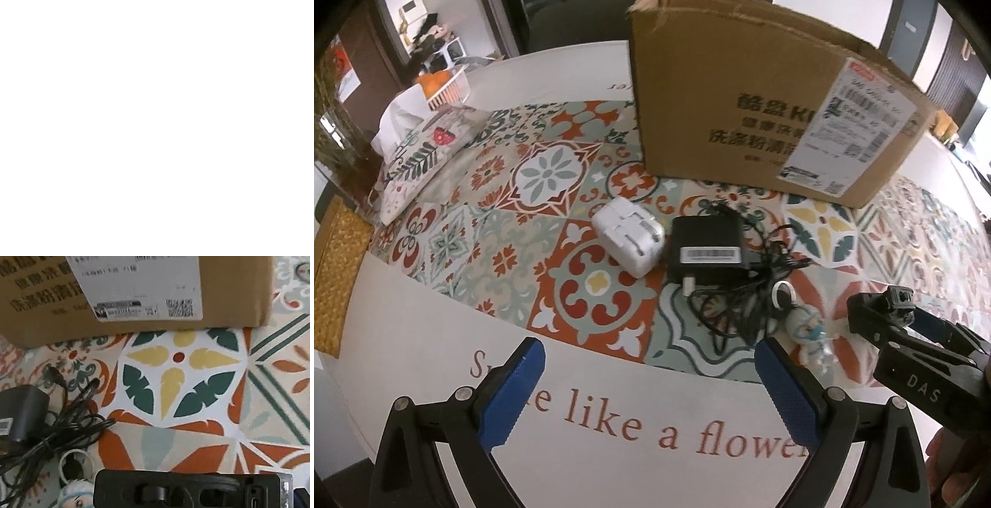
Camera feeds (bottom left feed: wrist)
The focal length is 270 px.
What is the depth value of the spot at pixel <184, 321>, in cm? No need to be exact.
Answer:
18 cm
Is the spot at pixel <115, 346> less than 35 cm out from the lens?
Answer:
yes
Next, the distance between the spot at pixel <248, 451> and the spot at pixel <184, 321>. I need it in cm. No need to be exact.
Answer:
9 cm
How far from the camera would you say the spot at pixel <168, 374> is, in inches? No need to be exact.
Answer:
7 in
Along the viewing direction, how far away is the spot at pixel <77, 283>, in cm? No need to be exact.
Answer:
16 cm
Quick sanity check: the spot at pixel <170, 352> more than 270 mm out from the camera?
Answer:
no
